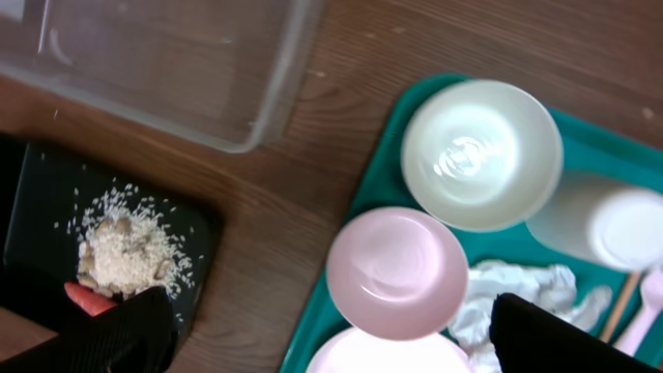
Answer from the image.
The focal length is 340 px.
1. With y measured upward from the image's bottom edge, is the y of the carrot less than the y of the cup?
yes
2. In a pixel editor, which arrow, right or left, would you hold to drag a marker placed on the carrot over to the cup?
right
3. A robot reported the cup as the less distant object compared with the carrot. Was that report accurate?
yes
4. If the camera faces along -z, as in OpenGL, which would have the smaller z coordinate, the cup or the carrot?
the carrot
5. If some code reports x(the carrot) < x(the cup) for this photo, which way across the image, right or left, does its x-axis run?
right
